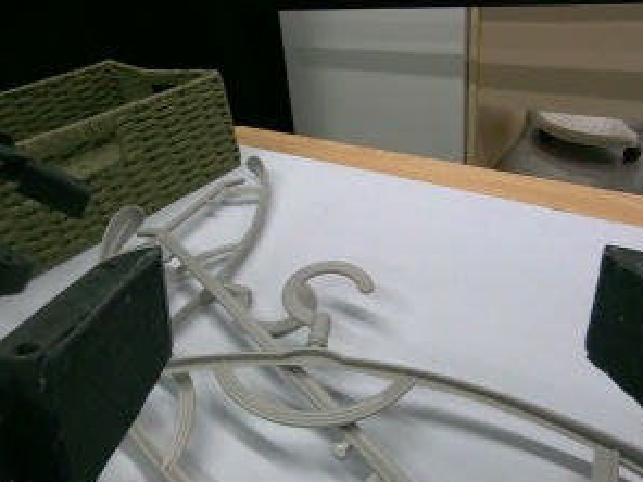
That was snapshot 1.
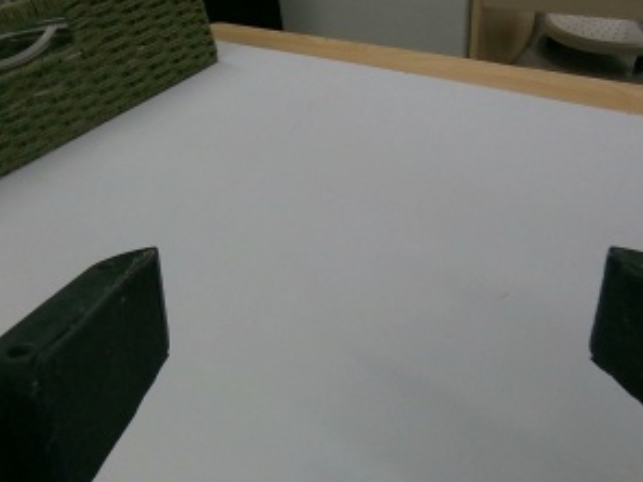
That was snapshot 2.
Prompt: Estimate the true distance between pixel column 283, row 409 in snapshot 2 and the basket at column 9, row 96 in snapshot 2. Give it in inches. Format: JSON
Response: {"answer_in": 14.2}

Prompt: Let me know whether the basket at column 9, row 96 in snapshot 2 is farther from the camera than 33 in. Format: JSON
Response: {"answer": false}

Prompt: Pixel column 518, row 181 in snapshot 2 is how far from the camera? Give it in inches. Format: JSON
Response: {"answer_in": 12.5}

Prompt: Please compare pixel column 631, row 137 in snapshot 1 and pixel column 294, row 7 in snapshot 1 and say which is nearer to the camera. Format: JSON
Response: {"answer": "pixel column 294, row 7 in snapshot 1"}

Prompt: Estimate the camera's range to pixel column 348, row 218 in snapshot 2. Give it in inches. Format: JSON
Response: {"answer_in": 12.3}

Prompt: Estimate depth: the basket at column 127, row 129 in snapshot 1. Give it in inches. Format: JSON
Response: {"answer_in": 19.0}

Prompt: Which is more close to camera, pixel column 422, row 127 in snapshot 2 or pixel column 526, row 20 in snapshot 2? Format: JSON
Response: {"answer": "pixel column 422, row 127 in snapshot 2"}

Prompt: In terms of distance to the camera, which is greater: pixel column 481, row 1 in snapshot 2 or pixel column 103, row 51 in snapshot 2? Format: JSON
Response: {"answer": "pixel column 481, row 1 in snapshot 2"}

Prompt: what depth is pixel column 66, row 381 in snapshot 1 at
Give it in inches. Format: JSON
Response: {"answer_in": 2.5}

